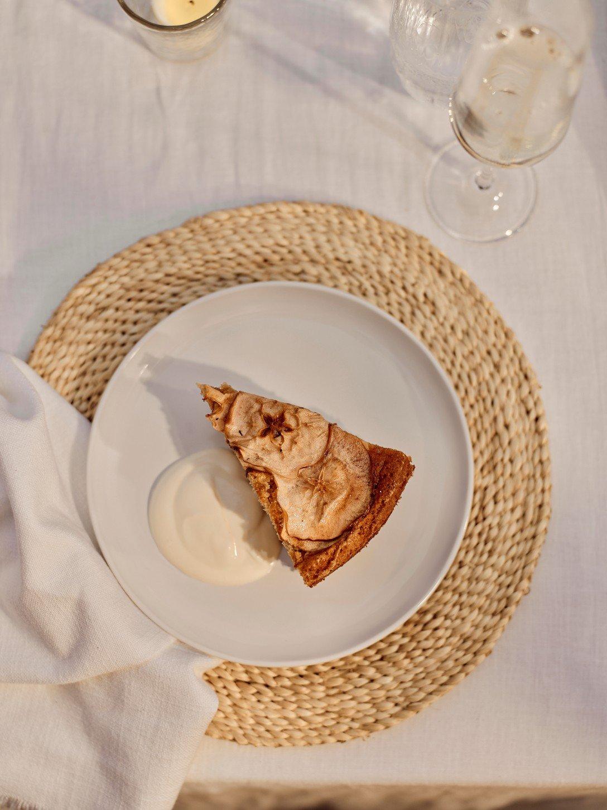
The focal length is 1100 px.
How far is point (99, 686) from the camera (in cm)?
69.8
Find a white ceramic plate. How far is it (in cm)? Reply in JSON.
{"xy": [311, 376], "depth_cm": 73.8}
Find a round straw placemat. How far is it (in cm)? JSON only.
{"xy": [479, 393], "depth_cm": 73.6}
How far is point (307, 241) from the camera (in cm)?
75.6
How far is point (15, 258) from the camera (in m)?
0.78
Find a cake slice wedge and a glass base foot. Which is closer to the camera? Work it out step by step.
Cake slice wedge: at (311, 477), depth ≈ 67.4 cm
Glass base foot: at (478, 196), depth ≈ 78.0 cm
Depths: 67.4 < 78.0
Answer: cake slice wedge
